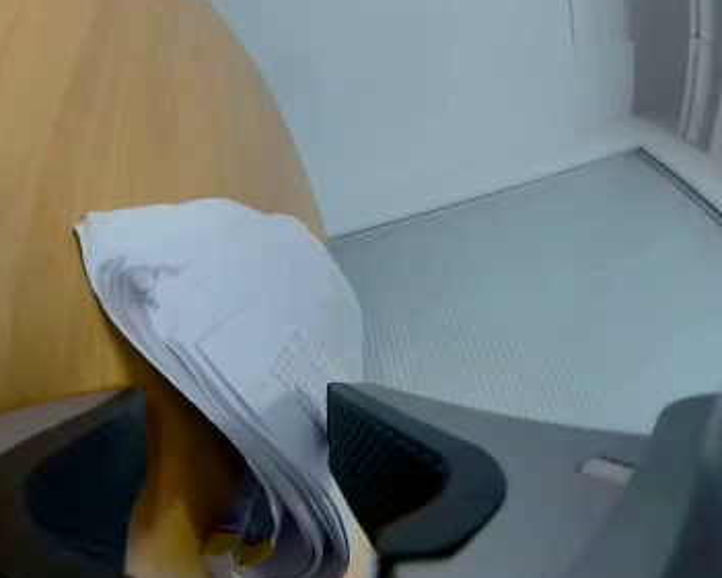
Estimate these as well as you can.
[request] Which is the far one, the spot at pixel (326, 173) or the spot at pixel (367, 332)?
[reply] the spot at pixel (326, 173)
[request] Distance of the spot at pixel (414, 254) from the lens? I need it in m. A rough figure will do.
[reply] around 1.3 meters
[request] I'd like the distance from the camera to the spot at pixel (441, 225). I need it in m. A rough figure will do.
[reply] around 1.4 meters
